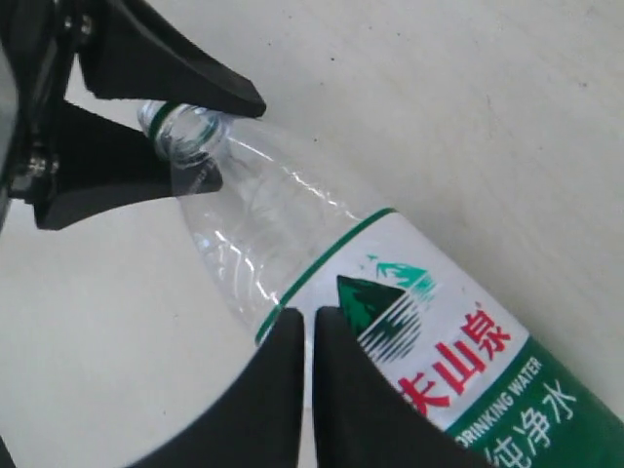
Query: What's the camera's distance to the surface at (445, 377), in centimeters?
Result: 11.5 cm
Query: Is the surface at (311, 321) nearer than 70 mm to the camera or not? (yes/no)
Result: no
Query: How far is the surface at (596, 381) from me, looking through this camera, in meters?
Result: 0.153 m
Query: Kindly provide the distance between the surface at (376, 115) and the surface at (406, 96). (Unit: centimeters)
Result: 1.3 cm
